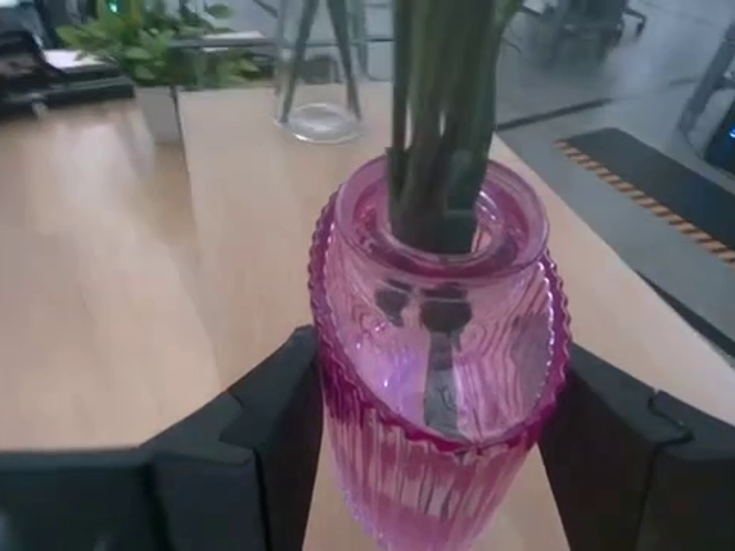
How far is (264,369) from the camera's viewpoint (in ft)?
0.274

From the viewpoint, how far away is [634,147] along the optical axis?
2601mm

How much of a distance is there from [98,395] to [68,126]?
38.0 centimetres

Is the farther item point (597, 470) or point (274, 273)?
point (274, 273)

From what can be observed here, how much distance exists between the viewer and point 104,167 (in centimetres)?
51.4

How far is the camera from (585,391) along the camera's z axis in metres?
0.075

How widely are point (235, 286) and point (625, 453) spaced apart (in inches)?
6.72

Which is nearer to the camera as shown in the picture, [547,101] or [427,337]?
[427,337]

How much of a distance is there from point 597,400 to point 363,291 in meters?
0.039

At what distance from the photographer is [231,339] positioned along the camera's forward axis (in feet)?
0.621

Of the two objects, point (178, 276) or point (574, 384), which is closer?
point (574, 384)

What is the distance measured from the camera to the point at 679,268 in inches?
74.57

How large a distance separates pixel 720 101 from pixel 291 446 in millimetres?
3824

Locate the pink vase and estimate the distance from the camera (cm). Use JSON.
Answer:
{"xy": [432, 360], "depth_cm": 8.0}

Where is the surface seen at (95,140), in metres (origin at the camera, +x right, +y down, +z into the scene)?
(-0.301, -0.150, 0.550)

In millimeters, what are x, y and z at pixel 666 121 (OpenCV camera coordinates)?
(1764, -906, 2873)

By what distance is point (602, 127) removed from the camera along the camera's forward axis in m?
2.736

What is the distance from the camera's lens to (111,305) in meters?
0.386
